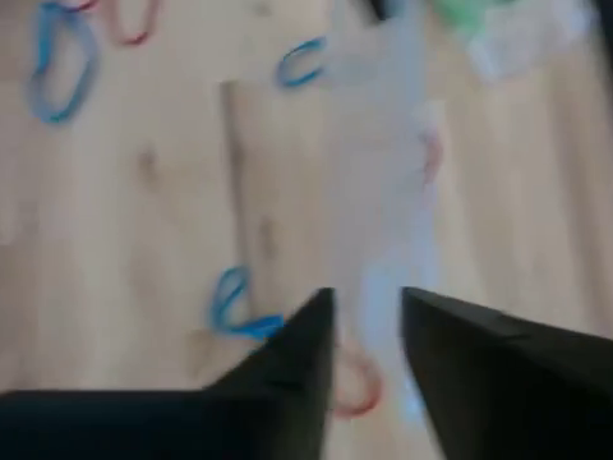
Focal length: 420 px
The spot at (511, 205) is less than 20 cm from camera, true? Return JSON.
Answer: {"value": false}
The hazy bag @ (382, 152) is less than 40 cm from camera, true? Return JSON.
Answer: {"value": true}
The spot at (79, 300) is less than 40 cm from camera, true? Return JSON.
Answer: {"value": true}
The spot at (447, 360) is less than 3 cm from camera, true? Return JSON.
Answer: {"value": false}
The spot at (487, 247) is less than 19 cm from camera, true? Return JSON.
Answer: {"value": false}
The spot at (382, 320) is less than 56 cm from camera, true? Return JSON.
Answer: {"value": true}
